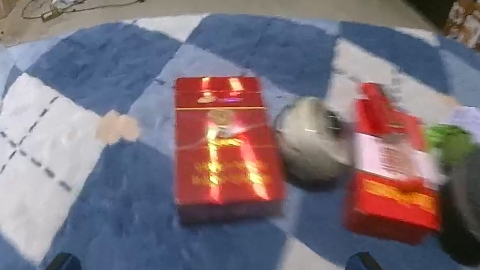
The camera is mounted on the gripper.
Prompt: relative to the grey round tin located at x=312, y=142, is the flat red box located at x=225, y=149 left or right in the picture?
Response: Left.

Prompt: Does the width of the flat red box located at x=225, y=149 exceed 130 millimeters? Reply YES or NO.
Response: NO.

